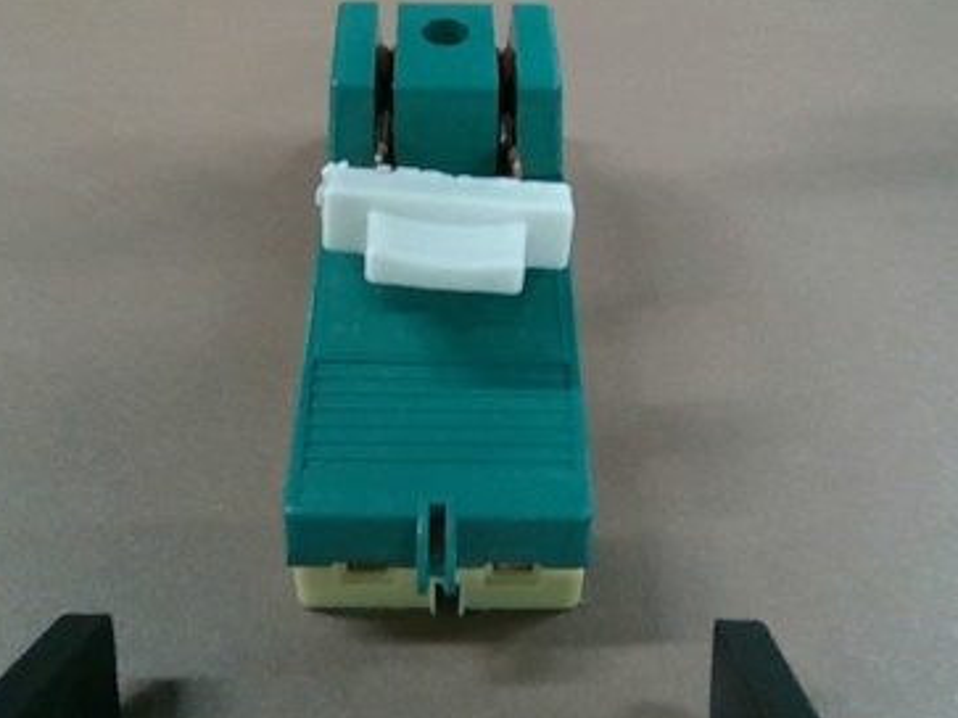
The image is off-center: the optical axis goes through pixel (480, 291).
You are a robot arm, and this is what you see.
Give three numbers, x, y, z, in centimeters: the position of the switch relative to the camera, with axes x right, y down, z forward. (-0.7, 1.0, 15.8)
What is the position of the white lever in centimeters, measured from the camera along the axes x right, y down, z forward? (-0.6, -1.1, 15.2)
